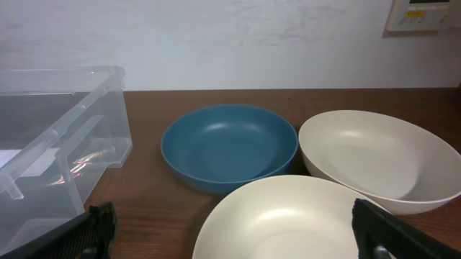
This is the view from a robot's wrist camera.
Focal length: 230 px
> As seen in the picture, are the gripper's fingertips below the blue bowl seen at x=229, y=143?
yes
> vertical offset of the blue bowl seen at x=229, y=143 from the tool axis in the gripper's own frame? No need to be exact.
down: 5 in
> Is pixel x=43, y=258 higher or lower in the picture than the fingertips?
lower
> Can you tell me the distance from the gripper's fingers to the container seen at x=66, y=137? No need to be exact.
roughly 10 in
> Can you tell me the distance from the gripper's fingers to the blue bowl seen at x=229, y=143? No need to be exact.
roughly 12 in
